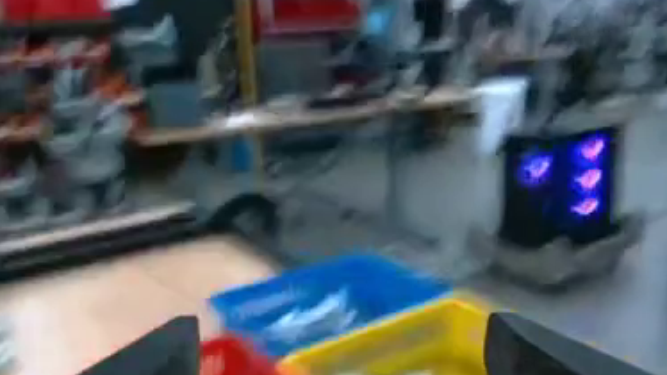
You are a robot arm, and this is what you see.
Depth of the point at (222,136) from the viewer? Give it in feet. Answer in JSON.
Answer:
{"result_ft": 7.9}
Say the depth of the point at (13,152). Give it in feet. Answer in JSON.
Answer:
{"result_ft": 6.8}
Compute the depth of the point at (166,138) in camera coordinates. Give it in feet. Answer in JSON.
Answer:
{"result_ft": 7.4}
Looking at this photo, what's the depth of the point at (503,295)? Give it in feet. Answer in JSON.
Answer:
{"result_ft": 7.9}
